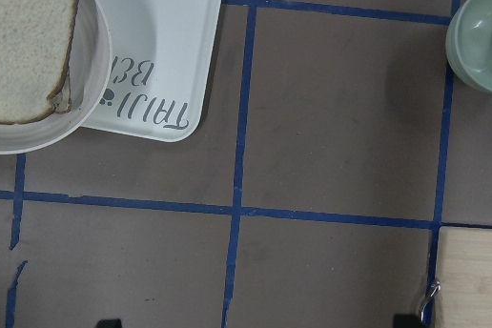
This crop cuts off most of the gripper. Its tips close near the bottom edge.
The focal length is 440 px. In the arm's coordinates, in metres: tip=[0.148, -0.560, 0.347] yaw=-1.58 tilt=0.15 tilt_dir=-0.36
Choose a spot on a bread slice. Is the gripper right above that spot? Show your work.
Bread slice: pixel (9, 19)
Where the gripper would land: (218, 227)
Gap right in the picture ≈ -0.197 m
Gap up in the picture ≈ 0.210 m
Picture right, in the arm's axes = (cos(yaw), sin(yaw)) = (cos(-1.58), sin(-1.58)) = (-0.009, -1.000)
Picture up, in the arm's axes = (-sin(yaw), cos(yaw)) = (1.000, -0.009)
Move = gap right × picture right + gap up × picture up = -0.197 × (-0.009, -1.000) + 0.210 × (1.000, -0.009) = (0.212, 0.195) m
New position = tip + move = (0.148, -0.560) + (0.212, 0.195) = (0.360, -0.365) m
Length of the move = √(0.212² + 0.195²) = 0.288 m
Lined up (within 0.02 m)? 0.288 ≥ 0.02, so no
